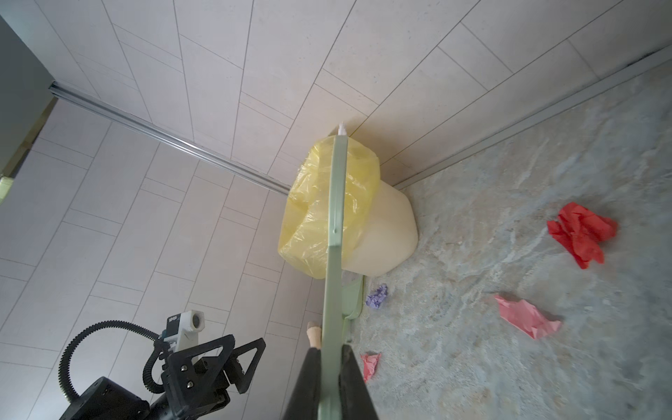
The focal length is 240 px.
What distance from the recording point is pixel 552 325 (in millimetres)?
277

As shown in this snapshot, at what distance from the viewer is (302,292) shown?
2.965ft

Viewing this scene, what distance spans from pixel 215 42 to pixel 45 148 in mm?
660

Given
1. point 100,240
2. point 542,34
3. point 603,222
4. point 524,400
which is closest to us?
point 603,222

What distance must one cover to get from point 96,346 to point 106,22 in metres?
0.732

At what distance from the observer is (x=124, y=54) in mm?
514

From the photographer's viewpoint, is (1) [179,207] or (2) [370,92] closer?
(2) [370,92]

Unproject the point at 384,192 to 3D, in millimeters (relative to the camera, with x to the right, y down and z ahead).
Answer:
(128, -68, 503)

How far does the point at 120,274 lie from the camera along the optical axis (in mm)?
697

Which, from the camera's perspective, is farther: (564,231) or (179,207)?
(179,207)

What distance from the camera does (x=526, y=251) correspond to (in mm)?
333

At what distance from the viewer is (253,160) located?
815 mm

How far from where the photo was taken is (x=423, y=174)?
59.0 cm

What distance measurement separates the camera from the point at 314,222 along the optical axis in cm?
42.5

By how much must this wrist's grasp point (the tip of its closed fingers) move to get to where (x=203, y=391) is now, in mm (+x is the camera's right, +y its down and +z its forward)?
(-157, 150, 215)

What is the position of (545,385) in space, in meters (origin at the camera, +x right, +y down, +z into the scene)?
(0.259, 0.171, 0.273)

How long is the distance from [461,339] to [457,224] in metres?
0.190

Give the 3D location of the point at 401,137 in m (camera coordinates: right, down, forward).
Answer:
(0.177, -0.190, 0.538)

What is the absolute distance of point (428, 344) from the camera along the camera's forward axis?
423mm

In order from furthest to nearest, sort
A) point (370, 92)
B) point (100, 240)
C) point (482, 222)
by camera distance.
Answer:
point (100, 240) → point (370, 92) → point (482, 222)

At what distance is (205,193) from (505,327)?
868 mm

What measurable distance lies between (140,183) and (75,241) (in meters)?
0.222

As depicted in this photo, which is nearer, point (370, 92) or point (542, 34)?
point (542, 34)

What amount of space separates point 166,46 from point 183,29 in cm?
7.0

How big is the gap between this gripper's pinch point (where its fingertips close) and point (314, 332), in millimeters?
733

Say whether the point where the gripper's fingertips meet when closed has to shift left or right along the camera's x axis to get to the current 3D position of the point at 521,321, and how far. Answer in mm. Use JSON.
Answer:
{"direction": "right", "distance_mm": 246}

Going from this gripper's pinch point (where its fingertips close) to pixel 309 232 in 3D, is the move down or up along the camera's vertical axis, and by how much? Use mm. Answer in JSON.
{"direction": "up", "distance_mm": 39}
